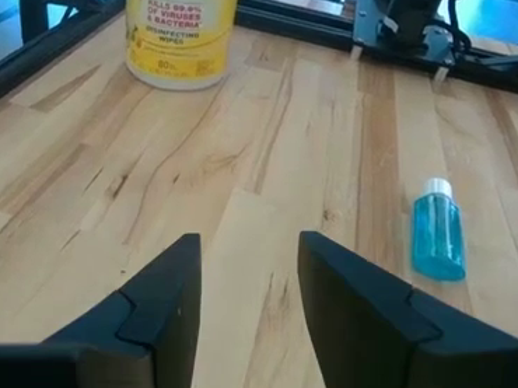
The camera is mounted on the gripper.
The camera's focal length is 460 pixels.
Prompt: Would the small teal tube go between two walls 46 millimetres apart? (Y/N)
Response: Y

Prompt: What distance separates the small teal tube from the camera?
Response: 311 millimetres

